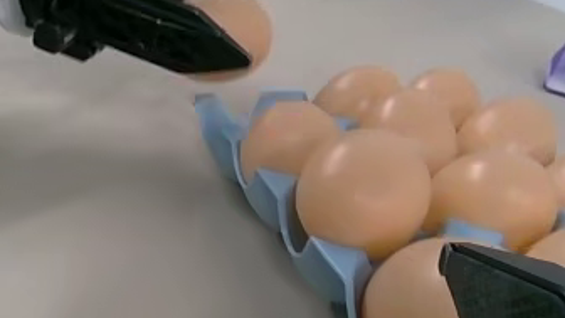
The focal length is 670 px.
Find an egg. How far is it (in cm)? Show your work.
Pixel: (365, 182)
Edges: (304, 166), (424, 211)
Span in the image = √((424 - 304)² + (211 - 166)²) = 128 px
Physical span ≈ 4.0 cm
Distance from the camera = focal length × physical span / span in the image = 670 × 4.0 / 128 = 20.9 cm
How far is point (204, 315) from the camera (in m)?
0.219
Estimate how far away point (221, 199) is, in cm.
28.9
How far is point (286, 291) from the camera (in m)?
0.237
